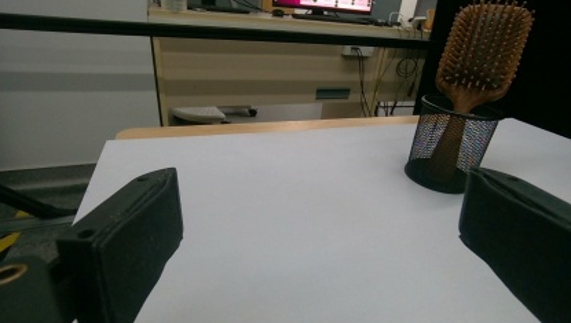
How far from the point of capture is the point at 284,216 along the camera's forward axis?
0.293 m

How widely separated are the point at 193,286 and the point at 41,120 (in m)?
1.381

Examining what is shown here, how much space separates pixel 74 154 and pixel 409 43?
155.6cm

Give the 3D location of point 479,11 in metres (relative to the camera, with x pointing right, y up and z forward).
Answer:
(0.232, 0.179, 0.351)

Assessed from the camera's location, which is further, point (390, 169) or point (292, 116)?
point (292, 116)

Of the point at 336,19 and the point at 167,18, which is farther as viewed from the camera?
the point at 336,19

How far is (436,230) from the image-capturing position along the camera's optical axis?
0.291 m

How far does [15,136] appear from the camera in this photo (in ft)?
3.943

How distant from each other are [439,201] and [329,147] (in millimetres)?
167

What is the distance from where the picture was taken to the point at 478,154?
33.5 cm

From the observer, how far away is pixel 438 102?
14.96 inches

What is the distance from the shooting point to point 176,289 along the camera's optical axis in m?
0.210

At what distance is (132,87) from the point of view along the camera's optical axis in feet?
4.204

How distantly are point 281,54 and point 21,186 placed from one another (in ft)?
4.268

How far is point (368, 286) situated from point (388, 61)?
5.400 ft

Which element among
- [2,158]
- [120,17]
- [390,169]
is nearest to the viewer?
[390,169]

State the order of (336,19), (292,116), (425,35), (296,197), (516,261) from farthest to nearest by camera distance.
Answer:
(292,116) > (336,19) > (425,35) > (296,197) > (516,261)

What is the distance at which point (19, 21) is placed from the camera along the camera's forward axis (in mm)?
845

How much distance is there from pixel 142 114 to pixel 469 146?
1.344 metres

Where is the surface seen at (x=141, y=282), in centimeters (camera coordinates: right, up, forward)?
(-3.4, -2.8, 7.0)

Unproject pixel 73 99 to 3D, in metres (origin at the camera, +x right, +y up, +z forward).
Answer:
(-0.865, 0.253, 1.217)

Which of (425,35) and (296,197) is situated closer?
(296,197)

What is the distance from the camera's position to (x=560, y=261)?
62mm
